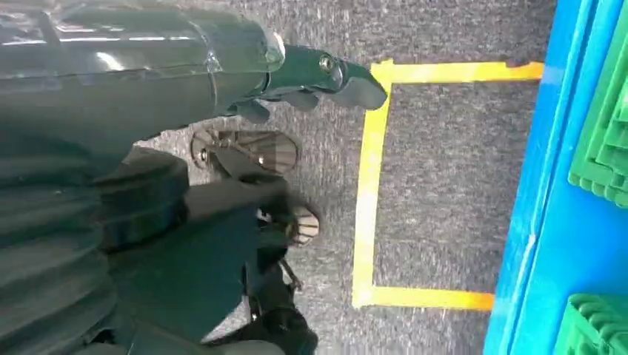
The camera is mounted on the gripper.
The point at (426, 262) sits 72 cm from the camera.
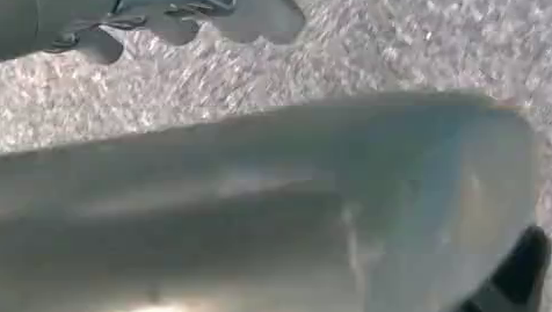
The point at (203, 101) sits 65 cm from the camera.
